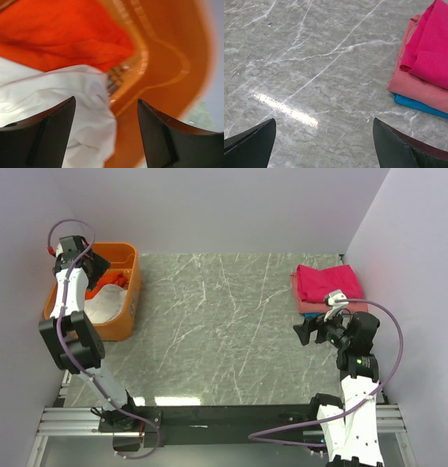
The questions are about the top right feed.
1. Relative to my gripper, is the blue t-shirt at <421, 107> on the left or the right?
right
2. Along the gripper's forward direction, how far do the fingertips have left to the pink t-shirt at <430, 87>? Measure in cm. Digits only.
13.5
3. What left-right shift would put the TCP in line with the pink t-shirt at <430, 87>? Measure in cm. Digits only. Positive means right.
+18.6
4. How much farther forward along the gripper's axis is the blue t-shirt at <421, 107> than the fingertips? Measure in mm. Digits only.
126
